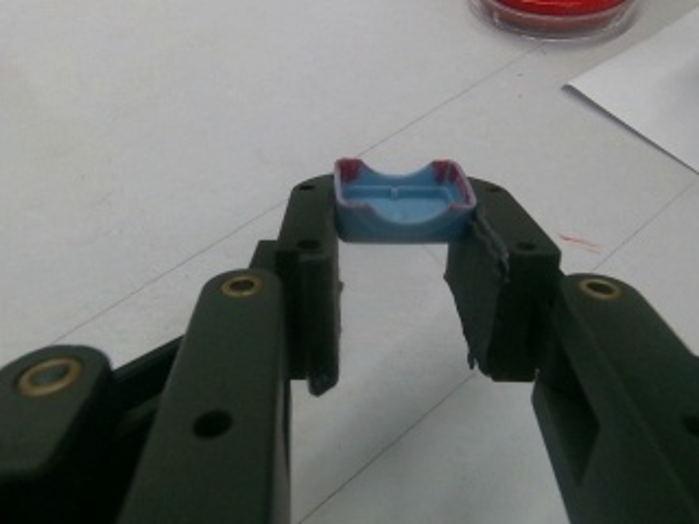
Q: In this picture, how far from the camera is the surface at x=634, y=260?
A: It's roughly 151 millimetres from the lens.
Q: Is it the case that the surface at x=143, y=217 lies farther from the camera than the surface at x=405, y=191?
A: yes
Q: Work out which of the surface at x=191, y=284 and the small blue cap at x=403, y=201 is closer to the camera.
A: the small blue cap at x=403, y=201
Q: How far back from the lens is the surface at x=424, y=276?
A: It's 156 millimetres away.
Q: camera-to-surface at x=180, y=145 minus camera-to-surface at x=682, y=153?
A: The surface at x=180, y=145 is farther by 30 millimetres.
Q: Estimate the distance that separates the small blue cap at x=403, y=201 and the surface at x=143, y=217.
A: Around 132 millimetres.
